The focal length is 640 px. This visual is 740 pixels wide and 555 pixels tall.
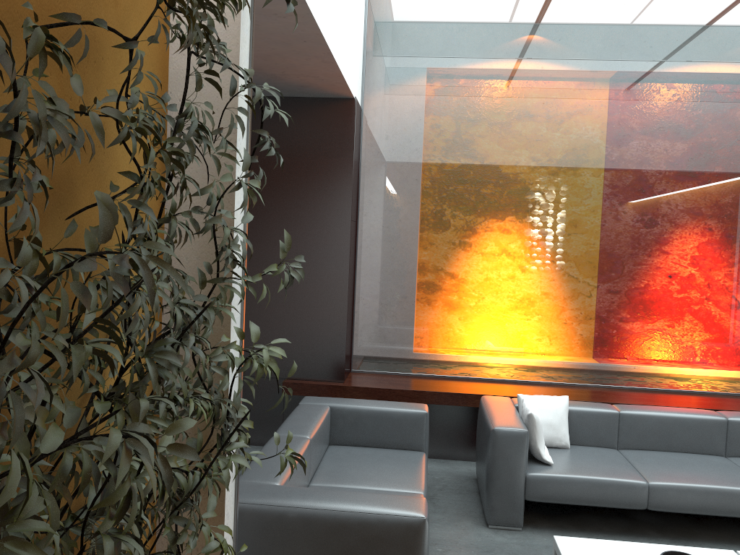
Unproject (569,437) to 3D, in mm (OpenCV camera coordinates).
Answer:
(1425, 1146, 4587)

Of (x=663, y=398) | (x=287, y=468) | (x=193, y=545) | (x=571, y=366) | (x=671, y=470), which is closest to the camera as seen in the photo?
(x=193, y=545)

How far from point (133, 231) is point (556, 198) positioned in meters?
4.78

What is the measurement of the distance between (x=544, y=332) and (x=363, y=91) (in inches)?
107

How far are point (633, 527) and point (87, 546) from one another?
3.61 metres

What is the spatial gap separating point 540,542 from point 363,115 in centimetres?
378

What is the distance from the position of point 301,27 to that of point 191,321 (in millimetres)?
2460

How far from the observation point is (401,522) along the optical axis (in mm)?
2692

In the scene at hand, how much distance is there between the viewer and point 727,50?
18.1 feet

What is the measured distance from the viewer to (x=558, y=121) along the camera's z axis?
18.6 feet

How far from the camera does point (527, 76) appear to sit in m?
5.67

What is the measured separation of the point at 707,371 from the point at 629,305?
0.89 metres

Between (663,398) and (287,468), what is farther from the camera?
(663,398)

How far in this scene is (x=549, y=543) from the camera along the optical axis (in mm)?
3951

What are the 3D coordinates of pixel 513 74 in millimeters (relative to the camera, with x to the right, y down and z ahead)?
(1271, -1802, 5677)

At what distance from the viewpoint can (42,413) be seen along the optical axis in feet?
2.84

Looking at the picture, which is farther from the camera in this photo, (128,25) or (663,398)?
(663,398)

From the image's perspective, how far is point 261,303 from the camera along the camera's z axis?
549cm

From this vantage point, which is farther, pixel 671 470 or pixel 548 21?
pixel 548 21

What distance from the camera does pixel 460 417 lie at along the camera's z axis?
17.7ft

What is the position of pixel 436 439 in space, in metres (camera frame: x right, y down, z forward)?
(0.57, 1.37, 5.42)

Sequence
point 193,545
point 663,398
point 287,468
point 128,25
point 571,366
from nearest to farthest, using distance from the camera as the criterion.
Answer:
1. point 193,545
2. point 128,25
3. point 287,468
4. point 663,398
5. point 571,366

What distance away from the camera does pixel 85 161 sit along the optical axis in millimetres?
1717
